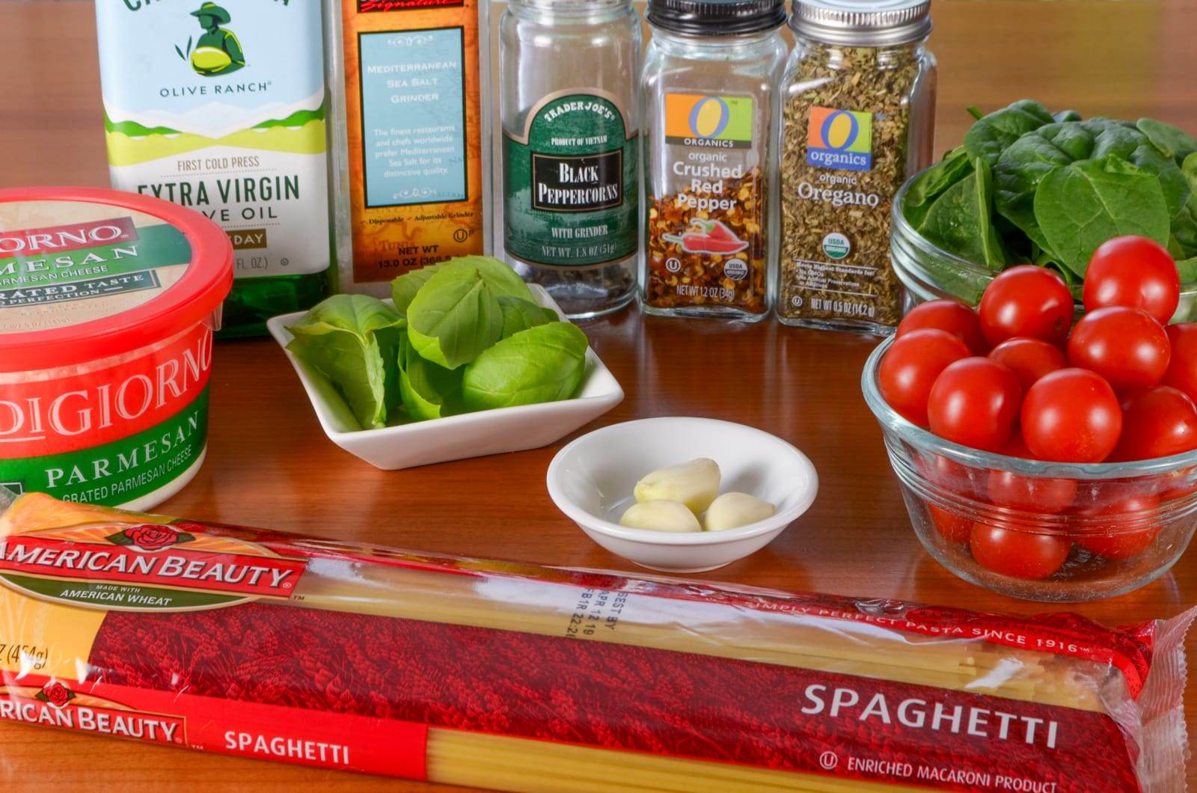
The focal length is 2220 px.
**Estimate how far from the lens the white square dish is. In centimetres, please.**
64.4 cm

**Estimate how far from the lens the cherry tomato at (1017, 550) is. In centimetres, please.**
59.2 cm

**Estimate how far from the lens the spice jar glass body at (849, 179) is. In centimetres, please.**
71.6 cm

**Estimate how far from the lens the peeled garlic clove at (682, 484) is. In centimetres, please.**
61.5 cm

**Estimate how far from the lens the white round bowl at (667, 444) is. In centimetres, please.**
65.1 cm

**Estimate how far from the lens the spot at (248, 501) is. In centimetres, please.**
65.1 cm

**Give me the direct distance from the white square dish at (454, 426) to the white round bowl at (667, 444). In centimetres, please.**
6.3 cm

**Please determine whether the spot at (197, 162) is closer to the camera than the spot at (69, 96).**
yes

